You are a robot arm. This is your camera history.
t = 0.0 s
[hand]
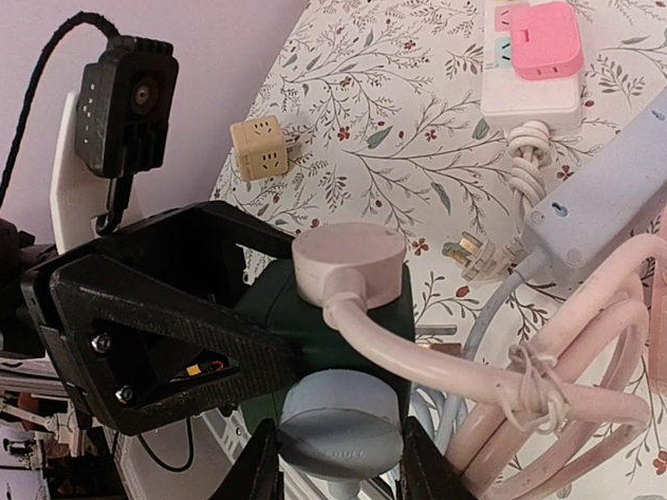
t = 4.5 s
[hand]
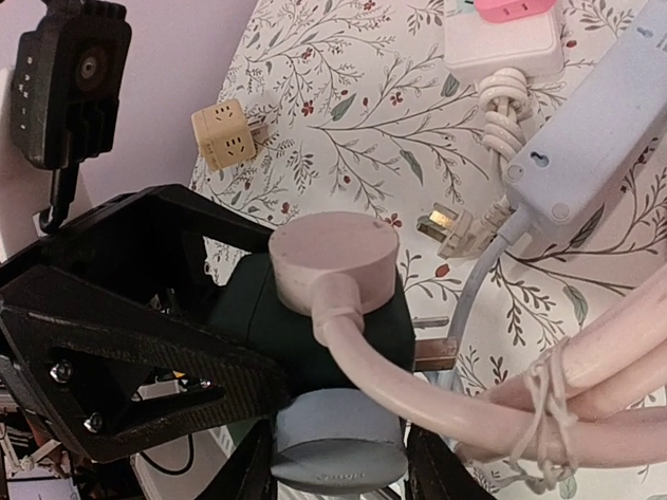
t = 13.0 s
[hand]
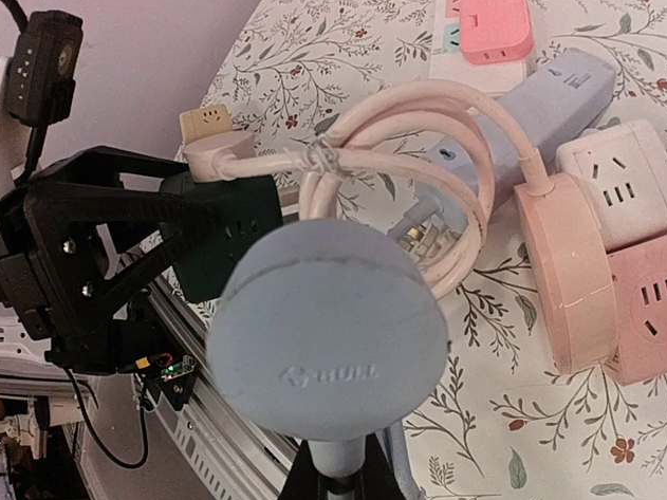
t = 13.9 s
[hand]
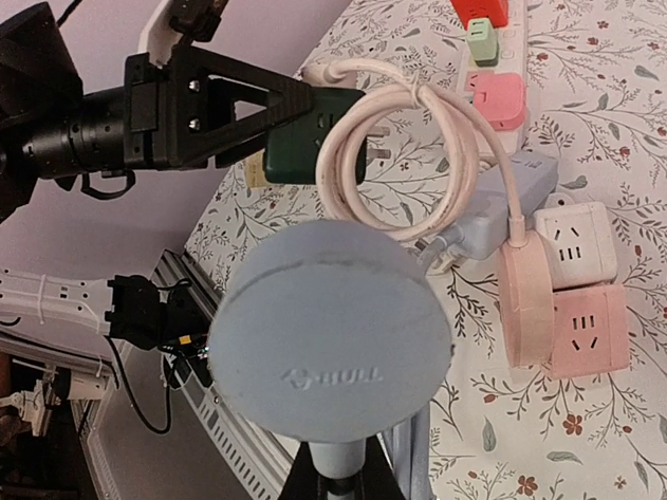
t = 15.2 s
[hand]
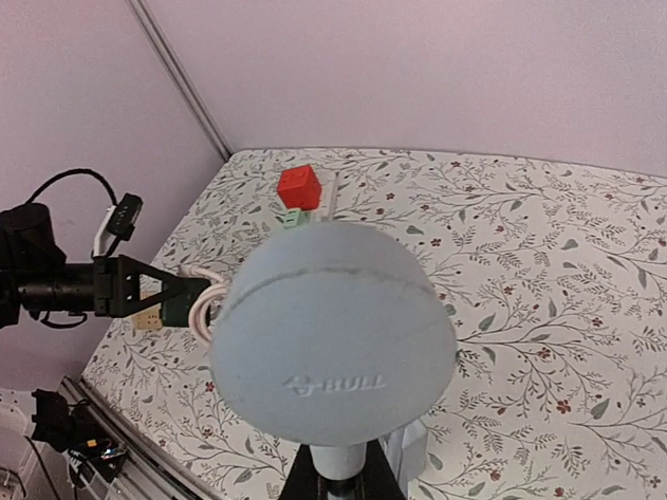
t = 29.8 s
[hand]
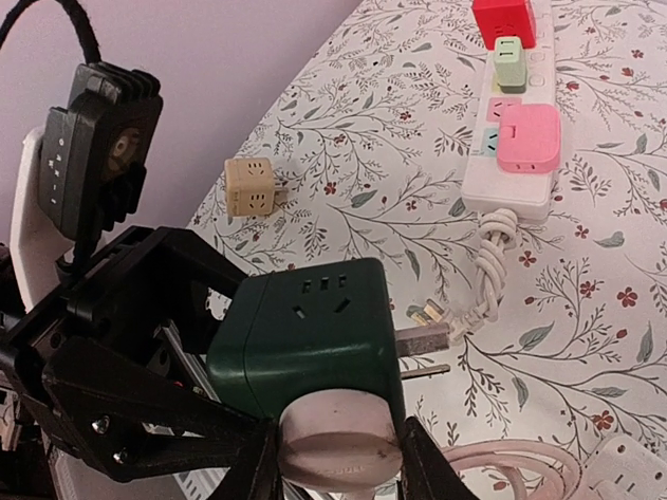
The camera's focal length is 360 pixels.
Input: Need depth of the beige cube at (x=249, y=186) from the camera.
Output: 41.1 centimeters
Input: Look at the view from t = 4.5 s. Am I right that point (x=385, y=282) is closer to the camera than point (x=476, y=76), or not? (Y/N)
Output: Y
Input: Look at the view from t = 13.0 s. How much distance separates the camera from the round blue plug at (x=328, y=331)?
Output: 4.5 centimeters
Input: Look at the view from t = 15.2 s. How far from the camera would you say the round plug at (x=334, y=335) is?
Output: 4.7 centimeters
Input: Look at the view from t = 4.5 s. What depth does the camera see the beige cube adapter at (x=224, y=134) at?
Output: 35.6 centimeters
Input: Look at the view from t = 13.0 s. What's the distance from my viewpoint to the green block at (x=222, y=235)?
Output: 15.7 centimeters
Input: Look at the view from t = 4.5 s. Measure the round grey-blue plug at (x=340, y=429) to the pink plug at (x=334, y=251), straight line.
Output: 4.4 centimeters
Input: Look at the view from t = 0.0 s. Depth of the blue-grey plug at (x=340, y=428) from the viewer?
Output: 8.2 centimeters
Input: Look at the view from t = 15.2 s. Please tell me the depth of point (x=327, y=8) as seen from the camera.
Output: 53.8 centimeters
